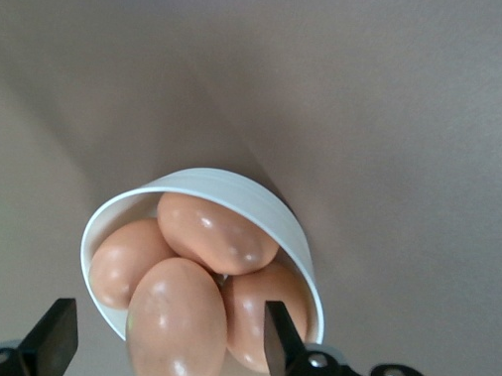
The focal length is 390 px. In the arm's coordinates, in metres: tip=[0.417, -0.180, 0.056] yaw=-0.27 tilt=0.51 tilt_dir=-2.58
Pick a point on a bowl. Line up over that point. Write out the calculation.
Bowl: at (206, 184)
Where the gripper would land: (173, 313)
Offset right in the image: about 0.004 m
Offset up in the image: about 0.047 m
Image right, in the arm's axes = (cos(yaw), sin(yaw)) = (cos(-0.27), sin(-0.27)) = (0.964, -0.267)
Image up, in the arm's axes = (-sin(yaw), cos(yaw)) = (0.267, 0.964)
Move = offset right * image right + offset up * image up = 0.004 * (0.964, -0.267) + 0.047 * (0.267, 0.964) = (0.016, 0.044) m
New position = tip + move = (0.417, -0.180) + (0.016, 0.044) = (0.433, -0.136) m
Length of the move = sqrt(0.016^2 + 0.044^2) = 0.047 m
Lined up before the move (within 0.02 m)? 0.047 >= 0.02, so no
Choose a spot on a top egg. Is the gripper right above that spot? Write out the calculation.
Top egg: at (178, 326)
Where the gripper would land: (173, 313)
Offset right in the image: about 0.007 m
Offset up in the image: about 0.005 m (measured in the arm's xy plane; from this camera angle, the point appears below the landing spot)
Image right, in the arm's axes = (cos(yaw), sin(yaw)) = (cos(-0.27), sin(-0.27)) = (0.964, -0.267)
Image up, in the arm's axes = (-sin(yaw), cos(yaw)) = (0.267, 0.964)
Move = offset right * image right + offset up * image up = 0.007 * (0.964, -0.267) + 0.005 * (0.267, 0.964) = (0.008, 0.003) m
New position = tip + move = (0.417, -0.180) + (0.008, 0.003) = (0.425, -0.177) m
Length of the move = sqrt(0.008^2 + 0.003^2) = 0.009 m
Lined up (within 0.02 m)? 0.009 < 0.02, so yes
